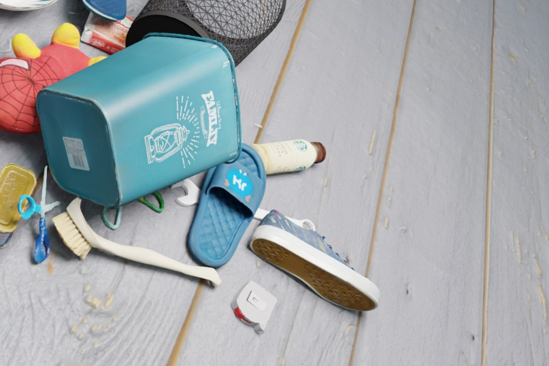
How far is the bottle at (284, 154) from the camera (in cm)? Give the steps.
Edges: (261, 159), (326, 152)
True span across the view ≈ 11.6 cm
Apparent span = √((326 - 261)² + (159 - 152)²) = 65 px
Focal length ≈ 620 px
Depth = focal length × true span / apparent span = 620 × 11.6 / 65 = 110.6 cm
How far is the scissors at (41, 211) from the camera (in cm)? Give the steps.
Edges: (47, 166), (36, 263)
True span across the view ≈ 13.0 cm
Apparent span = √((47 - 36)² + (263 - 166)²) = 98 px
Depth = focal length × true span / apparent span = 620 × 13.0 / 98 = 82.2 cm
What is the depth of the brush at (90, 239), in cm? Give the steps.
Edges: (66, 207), (215, 286)
True span across the view ≈ 23.9 cm
Apparent span = √((215 - 66)² + (286 - 207)²) = 169 px
Depth = focal length × true span / apparent span = 620 × 23.9 / 169 = 87.7 cm
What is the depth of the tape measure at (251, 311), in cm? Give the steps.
Edges: (237, 293), (269, 317)
True span across the view ≈ 6.1 cm
Apparent span = √((269 - 237)² + (317 - 293)²) = 40 px
Depth = focal length × true span / apparent span = 620 × 6.1 / 40 = 94.5 cm
